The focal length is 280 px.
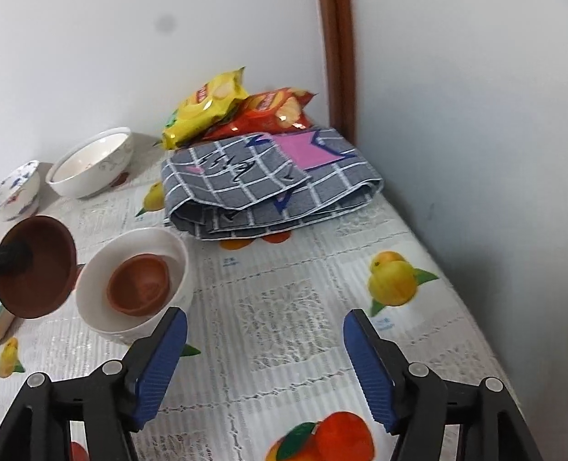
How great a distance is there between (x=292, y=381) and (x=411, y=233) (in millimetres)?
213

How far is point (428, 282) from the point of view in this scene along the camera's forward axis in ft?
0.843

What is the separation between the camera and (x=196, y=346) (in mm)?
234

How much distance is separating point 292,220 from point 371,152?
36.8cm

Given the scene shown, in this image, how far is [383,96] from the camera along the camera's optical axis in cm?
47.3

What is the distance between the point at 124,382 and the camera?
0.062 meters

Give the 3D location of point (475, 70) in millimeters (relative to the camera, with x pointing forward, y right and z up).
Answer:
(245, 240, 199)

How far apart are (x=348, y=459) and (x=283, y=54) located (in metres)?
0.668

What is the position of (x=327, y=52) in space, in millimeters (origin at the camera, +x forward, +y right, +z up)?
(530, 102, 395)

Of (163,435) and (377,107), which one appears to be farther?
(377,107)

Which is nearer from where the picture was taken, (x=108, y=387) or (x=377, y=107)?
(x=108, y=387)

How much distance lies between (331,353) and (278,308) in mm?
66

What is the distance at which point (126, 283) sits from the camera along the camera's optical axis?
0.249 metres

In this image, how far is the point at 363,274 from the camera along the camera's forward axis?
0.276 m

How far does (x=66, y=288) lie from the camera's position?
133mm

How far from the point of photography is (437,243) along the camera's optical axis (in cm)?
44.0

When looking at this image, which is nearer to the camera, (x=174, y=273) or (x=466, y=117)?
(x=174, y=273)
